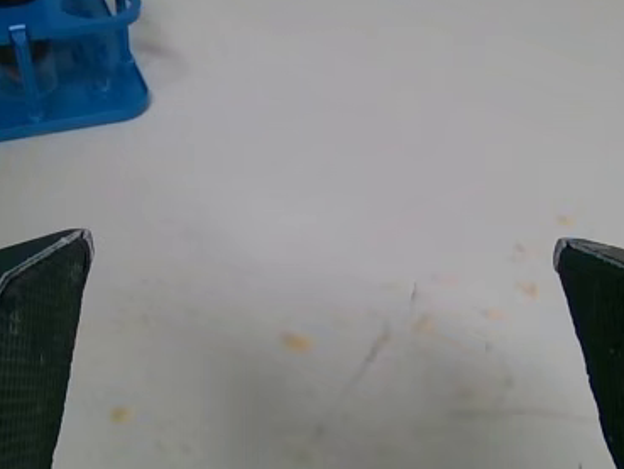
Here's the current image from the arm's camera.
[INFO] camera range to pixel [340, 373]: 20.1 cm
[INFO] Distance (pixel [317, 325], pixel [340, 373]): 1.8 cm
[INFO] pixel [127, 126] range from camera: 27.8 cm
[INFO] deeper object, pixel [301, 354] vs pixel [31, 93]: Pixel [31, 93]
